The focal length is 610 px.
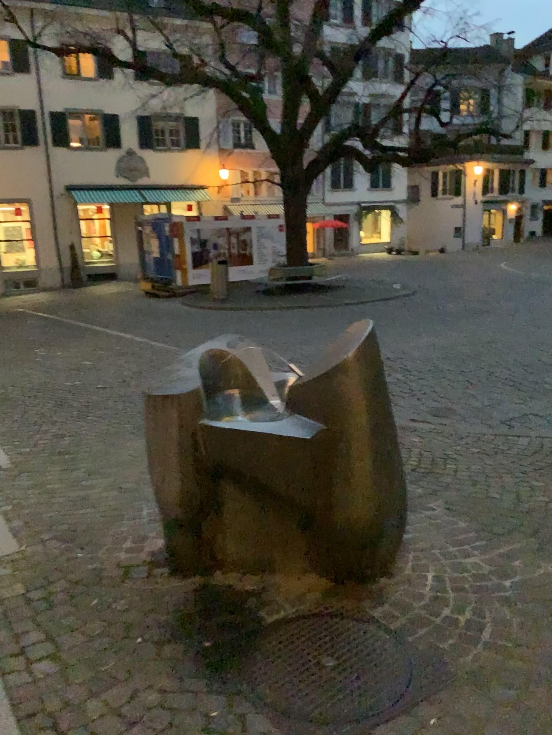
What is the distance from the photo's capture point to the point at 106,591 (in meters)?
2.69

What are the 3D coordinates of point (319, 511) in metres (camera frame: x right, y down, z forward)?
(0.19, 0.65, 2.61)

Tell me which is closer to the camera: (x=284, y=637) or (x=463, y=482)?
(x=284, y=637)

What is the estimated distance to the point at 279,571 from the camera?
2.82 metres

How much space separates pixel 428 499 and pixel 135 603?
75.7 inches

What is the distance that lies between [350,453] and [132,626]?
1.12m

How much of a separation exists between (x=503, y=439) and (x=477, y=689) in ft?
10.1

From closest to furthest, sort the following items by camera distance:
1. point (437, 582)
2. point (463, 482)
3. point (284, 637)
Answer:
point (284, 637) → point (437, 582) → point (463, 482)

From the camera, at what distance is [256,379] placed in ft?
10.3

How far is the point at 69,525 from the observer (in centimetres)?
339

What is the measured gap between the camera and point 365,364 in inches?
102

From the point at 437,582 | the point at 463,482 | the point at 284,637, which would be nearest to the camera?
the point at 284,637

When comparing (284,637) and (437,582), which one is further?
(437,582)

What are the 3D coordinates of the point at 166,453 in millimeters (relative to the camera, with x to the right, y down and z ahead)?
(-485, 423, 2719)

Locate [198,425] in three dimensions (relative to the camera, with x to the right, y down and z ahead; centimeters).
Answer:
(-34, 29, 271)

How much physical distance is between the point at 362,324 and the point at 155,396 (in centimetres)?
97

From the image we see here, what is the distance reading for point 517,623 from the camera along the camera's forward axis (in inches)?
96.7

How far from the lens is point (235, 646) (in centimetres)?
234

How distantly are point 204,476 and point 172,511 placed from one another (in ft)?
0.73

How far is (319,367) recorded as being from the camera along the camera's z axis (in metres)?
2.69

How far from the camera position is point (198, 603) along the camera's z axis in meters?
2.62

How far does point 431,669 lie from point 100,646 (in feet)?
4.03
